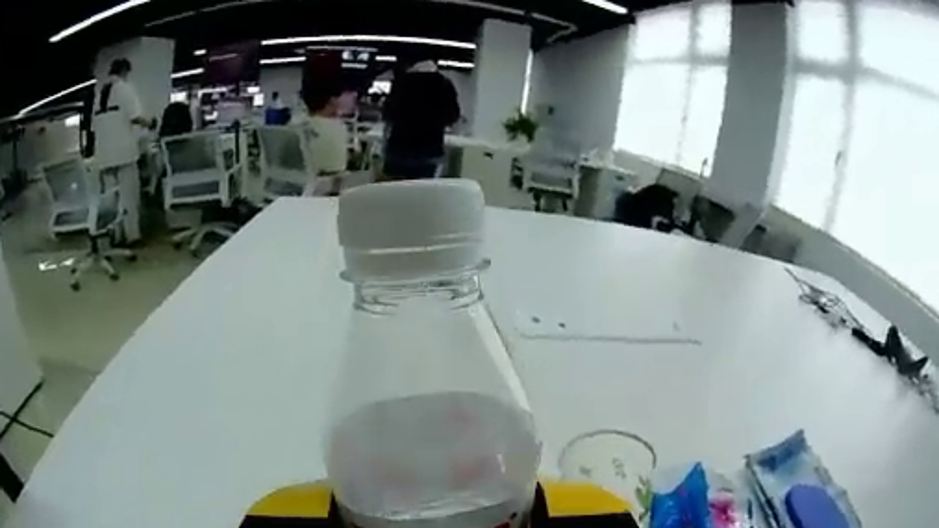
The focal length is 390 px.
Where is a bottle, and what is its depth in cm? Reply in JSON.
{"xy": [434, 443], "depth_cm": 7.7}
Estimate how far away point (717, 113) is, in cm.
229.0
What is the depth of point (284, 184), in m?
2.157
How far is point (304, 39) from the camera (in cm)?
438.0
